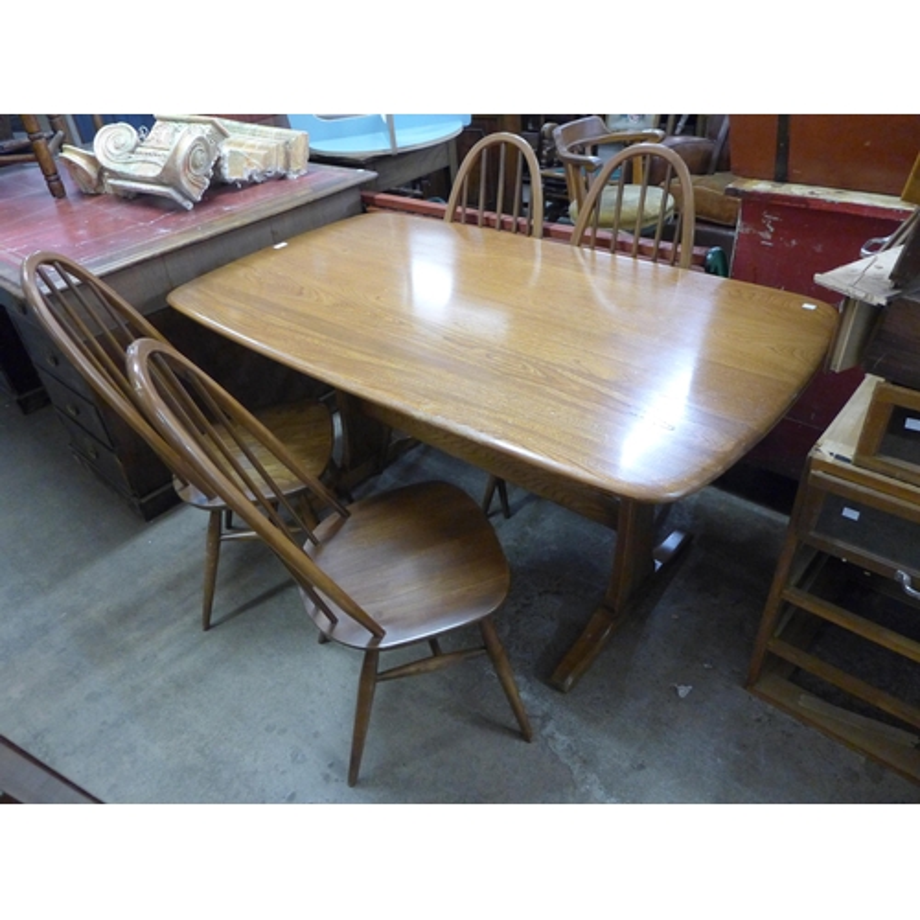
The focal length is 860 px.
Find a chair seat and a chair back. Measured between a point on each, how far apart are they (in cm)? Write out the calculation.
Chair seat: pixel (411, 565), depth: about 150.4 cm
Chair back: pixel (241, 468), depth: about 139.9 cm
Gap across the image: about 31.8 cm
Depth gap = 150.4 - 139.9 = 10.5 cm
Straight-line distance = sqrt(gap across the image^2 + depth gap^2) = sqrt(31.8^2 + 10.5^2) = 33.5 cm
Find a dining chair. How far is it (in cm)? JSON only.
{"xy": [352, 545], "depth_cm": 155.7}
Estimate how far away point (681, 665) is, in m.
1.75
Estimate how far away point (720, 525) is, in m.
2.05
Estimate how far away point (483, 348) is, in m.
1.54
